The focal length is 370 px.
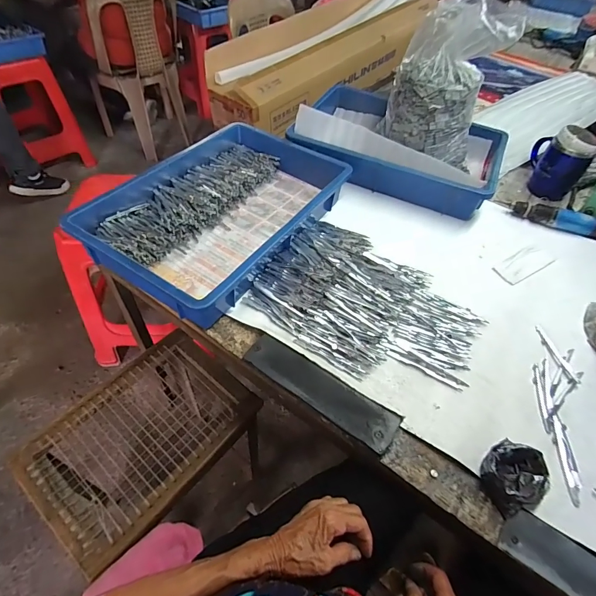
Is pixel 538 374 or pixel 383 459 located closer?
pixel 383 459

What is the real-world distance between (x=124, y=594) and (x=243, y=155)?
739 mm

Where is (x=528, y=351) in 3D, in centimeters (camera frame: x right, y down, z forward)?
(34.4, 8.0, 55.3)

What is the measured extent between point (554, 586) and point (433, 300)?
0.371m

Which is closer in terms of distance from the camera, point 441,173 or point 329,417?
point 329,417

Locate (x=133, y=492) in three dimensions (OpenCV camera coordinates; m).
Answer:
(-0.253, 0.297, 0.567)

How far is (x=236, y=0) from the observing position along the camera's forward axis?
1450mm

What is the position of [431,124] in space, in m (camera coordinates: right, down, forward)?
(0.276, -0.360, 0.768)

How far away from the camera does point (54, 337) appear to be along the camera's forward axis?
1306mm

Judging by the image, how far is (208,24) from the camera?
2.241 m

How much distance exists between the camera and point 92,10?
1.594 metres

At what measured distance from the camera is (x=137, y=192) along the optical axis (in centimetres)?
66.1

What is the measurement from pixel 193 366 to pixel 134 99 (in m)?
1.822

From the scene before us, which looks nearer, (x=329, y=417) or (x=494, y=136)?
(x=329, y=417)

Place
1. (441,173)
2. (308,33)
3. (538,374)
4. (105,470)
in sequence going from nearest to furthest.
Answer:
(538,374) < (105,470) < (441,173) < (308,33)

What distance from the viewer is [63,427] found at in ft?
2.033

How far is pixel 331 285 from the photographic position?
0.582 m

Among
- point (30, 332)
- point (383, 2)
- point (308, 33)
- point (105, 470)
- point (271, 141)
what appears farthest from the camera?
point (383, 2)

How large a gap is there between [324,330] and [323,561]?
0.274 m

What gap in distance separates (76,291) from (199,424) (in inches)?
23.01

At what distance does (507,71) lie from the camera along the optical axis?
5.128 ft

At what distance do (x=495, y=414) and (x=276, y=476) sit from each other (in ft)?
2.510

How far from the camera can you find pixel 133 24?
1705 mm
